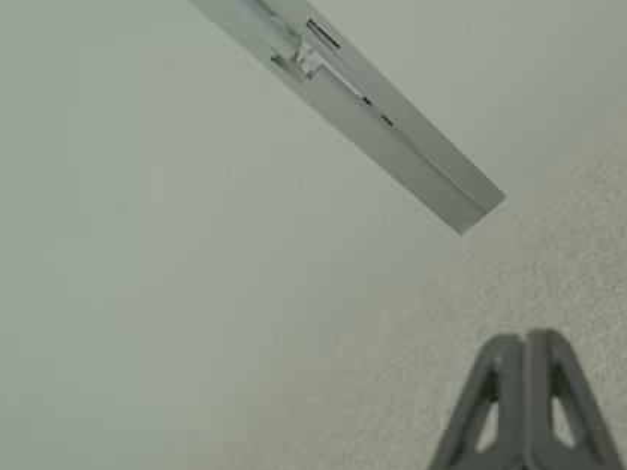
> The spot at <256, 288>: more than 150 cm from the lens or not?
no
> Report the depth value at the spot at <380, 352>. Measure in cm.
roughly 43.2 cm
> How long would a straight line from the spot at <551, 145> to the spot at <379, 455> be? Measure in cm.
roughly 47.5 cm
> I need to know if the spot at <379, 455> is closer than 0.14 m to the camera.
no
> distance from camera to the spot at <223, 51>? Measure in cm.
roughly 76.0 cm
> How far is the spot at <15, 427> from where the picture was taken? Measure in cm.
roughly 110.2 cm
